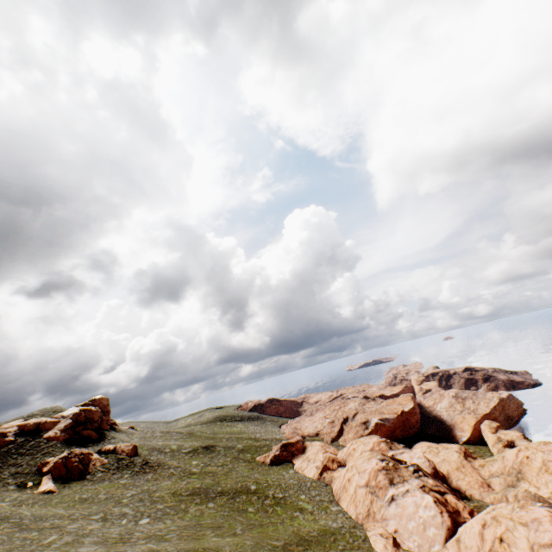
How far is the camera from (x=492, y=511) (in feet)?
79.4

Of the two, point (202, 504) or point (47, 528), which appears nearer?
point (47, 528)

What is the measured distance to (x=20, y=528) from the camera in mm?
22688

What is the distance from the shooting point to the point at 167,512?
31312mm

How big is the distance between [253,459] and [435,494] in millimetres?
34292

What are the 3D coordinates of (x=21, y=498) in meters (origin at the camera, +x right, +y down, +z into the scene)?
(-29.82, 26.08, 32.41)

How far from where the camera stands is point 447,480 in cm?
4297

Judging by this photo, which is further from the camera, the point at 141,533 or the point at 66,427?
the point at 66,427

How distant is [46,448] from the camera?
140 ft

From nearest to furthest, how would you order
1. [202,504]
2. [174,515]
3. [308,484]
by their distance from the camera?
1. [174,515]
2. [202,504]
3. [308,484]

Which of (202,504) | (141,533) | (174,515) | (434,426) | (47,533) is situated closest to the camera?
(47,533)

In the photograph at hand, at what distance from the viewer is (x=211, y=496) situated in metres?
36.1

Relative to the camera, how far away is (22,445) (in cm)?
4253

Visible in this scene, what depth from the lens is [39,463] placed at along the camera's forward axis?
4000 centimetres

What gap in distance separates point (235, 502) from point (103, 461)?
22.7 metres

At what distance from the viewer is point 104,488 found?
36875mm

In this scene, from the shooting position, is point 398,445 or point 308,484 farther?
point 398,445

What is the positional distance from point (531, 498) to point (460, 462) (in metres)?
14.0

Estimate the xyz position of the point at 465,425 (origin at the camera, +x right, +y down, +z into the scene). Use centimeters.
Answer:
(4724, 3734, 6888)

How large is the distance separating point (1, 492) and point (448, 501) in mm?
52752

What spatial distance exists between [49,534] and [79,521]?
5.04 metres

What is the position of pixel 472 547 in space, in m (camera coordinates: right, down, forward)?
(16.02, 22.14, 22.53)

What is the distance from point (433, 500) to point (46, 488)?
4540 centimetres
